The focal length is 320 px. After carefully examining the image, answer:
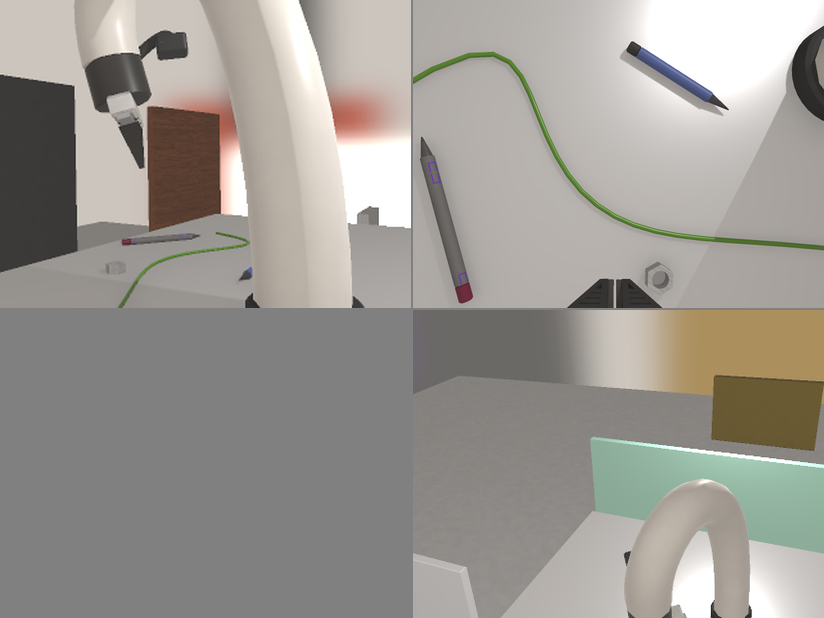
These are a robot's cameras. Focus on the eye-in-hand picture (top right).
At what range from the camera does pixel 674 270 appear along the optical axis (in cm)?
25.4

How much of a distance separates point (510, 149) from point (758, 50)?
8.90 inches

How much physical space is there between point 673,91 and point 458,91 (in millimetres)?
170

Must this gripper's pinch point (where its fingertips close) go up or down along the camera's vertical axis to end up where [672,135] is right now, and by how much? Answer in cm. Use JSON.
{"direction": "up", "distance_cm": 7.0}

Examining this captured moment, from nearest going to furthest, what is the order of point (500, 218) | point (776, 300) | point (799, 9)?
1. point (500, 218)
2. point (776, 300)
3. point (799, 9)

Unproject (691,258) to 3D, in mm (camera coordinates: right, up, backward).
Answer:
(58, -82, -257)

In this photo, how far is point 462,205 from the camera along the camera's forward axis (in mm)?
240

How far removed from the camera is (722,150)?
270mm

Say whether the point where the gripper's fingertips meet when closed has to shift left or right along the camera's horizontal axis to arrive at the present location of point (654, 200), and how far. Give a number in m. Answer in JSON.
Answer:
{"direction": "right", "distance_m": 0.030}

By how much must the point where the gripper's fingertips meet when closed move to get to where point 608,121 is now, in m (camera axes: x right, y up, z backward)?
(-0.007, 0.081, -0.125)

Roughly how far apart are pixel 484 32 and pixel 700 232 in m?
0.234

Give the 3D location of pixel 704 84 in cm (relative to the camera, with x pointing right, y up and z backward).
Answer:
(7.3, 5.9, -27.4)

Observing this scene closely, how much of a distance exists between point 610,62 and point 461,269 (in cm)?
19.1

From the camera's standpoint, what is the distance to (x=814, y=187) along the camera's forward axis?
0.908ft

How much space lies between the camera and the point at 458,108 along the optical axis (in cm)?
24.6

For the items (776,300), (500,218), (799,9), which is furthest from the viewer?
(799,9)

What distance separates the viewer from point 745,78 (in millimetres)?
279

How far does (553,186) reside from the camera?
249mm

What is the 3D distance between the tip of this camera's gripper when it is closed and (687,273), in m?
0.138

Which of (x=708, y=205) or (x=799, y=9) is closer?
(x=708, y=205)

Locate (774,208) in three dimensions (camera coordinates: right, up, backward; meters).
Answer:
(0.130, -0.045, -0.270)

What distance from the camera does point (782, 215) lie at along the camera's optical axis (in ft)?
0.886

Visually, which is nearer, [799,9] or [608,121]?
[608,121]

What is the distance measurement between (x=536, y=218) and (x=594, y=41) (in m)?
0.148

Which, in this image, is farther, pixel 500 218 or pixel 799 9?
pixel 799 9

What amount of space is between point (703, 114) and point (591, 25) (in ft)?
0.389

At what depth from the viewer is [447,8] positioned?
0.253 m
